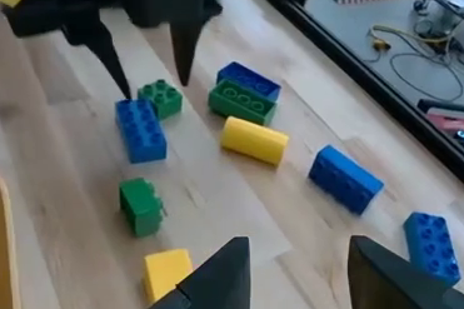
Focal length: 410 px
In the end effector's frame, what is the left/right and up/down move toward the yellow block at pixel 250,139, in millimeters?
17 mm to the left, 37 mm down
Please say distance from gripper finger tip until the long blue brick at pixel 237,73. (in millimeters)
approx. 370 mm
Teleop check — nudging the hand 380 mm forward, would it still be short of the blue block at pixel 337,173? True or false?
false
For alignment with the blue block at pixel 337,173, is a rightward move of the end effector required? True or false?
true
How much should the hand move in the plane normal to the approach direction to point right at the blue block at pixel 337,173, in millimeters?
61 mm to the right, 63 mm down
